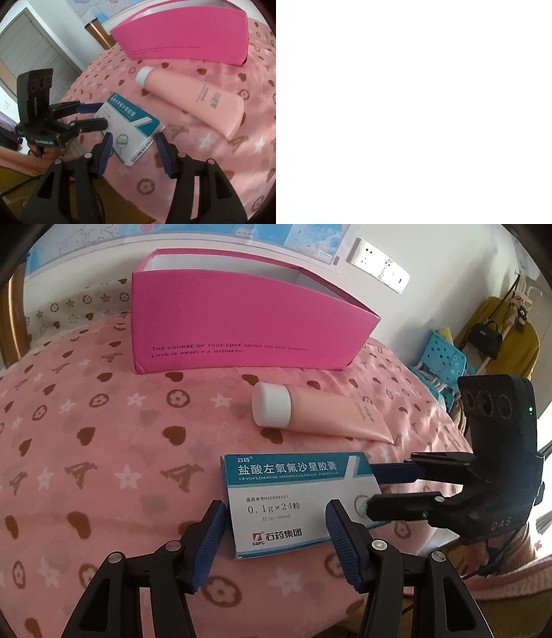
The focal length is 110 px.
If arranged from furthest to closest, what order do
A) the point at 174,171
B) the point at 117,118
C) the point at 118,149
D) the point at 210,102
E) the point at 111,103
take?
the point at 111,103 → the point at 117,118 → the point at 118,149 → the point at 210,102 → the point at 174,171

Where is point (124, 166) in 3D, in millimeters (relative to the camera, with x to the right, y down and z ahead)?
(-13, 77, 125)

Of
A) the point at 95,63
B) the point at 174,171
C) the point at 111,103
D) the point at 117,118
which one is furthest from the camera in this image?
the point at 95,63

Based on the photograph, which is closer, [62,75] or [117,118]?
[117,118]

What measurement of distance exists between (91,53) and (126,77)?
978 mm

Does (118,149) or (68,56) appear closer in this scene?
(118,149)

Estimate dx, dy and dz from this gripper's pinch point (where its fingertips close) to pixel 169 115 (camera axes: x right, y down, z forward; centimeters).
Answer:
(4.6, -2.7, 0.5)

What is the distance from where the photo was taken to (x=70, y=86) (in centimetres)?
126.4

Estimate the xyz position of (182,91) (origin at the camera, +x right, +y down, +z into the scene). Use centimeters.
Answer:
(6.0, -2.0, 12.1)

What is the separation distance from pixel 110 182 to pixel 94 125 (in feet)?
0.278

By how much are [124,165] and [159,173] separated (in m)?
0.048

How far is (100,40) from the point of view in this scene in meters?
0.452

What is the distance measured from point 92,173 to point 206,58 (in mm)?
232

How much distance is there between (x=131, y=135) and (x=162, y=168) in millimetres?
52

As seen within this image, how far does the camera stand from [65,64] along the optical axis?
1.124 metres

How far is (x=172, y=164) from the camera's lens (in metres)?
0.067

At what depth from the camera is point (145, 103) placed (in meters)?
0.167

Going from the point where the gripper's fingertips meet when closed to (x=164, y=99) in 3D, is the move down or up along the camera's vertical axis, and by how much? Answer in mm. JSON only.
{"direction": "up", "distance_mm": 49}

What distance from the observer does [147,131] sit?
0.115 m

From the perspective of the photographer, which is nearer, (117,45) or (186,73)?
(186,73)

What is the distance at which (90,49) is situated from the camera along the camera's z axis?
893 mm

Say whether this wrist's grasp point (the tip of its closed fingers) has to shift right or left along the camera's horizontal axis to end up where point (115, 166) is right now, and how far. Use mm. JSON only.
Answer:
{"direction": "left", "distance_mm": 27}

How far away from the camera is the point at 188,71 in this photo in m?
0.161

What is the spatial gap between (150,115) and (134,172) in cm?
7.5

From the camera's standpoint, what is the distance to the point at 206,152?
85 millimetres

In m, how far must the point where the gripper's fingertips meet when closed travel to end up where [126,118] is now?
0.027

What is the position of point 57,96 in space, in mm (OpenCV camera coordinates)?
(-1016, -153, 1145)
